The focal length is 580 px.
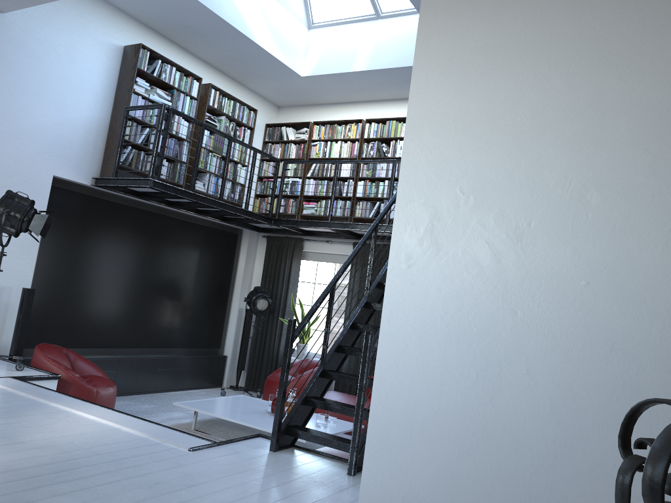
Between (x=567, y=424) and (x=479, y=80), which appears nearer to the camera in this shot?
(x=567, y=424)

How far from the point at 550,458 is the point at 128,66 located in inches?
242

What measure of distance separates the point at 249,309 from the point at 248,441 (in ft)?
14.9

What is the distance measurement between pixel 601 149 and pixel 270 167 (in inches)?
272

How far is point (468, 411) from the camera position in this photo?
2659mm

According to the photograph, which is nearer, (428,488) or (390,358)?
(428,488)

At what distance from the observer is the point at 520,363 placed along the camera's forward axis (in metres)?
2.58

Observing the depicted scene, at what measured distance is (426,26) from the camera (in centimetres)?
313

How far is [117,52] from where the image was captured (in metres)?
6.80

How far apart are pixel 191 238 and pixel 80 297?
1.85 m

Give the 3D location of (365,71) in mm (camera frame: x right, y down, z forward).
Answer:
(390, -2058, 7600)

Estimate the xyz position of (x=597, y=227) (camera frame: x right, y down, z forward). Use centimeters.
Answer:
(114, 0, 253)

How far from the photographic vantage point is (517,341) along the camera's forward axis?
2607 mm

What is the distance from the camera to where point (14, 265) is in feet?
19.3

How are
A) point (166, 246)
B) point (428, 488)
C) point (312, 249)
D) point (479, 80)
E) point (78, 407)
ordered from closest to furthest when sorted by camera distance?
point (428, 488), point (479, 80), point (78, 407), point (166, 246), point (312, 249)

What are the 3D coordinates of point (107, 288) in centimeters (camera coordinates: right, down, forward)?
(-275, 73, 699)

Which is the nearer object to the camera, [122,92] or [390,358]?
[390,358]

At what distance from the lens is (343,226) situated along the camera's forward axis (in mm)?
7468

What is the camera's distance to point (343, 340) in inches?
172

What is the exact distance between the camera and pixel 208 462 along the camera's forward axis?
10.7ft

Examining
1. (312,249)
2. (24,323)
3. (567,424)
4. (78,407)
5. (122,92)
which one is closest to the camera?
(567,424)

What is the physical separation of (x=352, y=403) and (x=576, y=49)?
5.14 metres

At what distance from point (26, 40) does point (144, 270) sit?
2.99m
